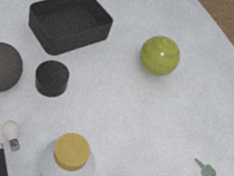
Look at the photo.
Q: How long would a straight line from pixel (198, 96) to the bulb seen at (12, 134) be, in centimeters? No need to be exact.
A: 31 centimeters.
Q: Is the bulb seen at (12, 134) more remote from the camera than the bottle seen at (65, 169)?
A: Yes.
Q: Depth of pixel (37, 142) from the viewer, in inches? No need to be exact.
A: 13 inches.
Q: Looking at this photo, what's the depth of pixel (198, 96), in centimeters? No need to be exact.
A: 45 centimeters.
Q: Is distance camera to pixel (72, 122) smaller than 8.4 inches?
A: No.
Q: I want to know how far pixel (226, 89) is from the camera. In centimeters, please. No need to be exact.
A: 48 centimeters.
